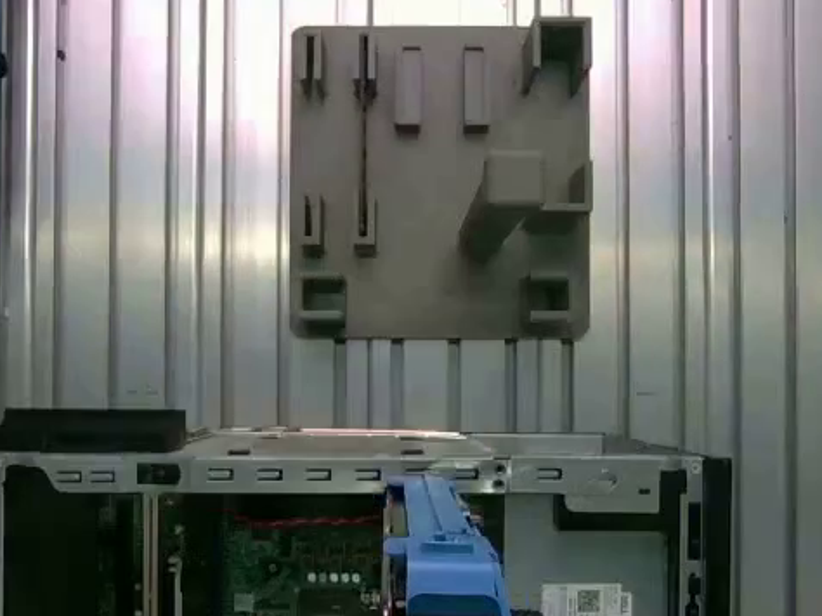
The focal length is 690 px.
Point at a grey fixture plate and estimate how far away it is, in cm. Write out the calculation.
Location: (441, 196)
Endpoints: (440, 28), (440, 337)
Size in pixels = 337 − 28 = 309 px
Actual size ≈ 21.5 cm
Depth = focal length × actual size ÷ size in pixels = 690 × 21.5 ÷ 309 = 48.0 cm
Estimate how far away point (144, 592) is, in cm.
45.2
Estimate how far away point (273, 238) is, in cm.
48.6
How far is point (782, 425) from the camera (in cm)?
48.5
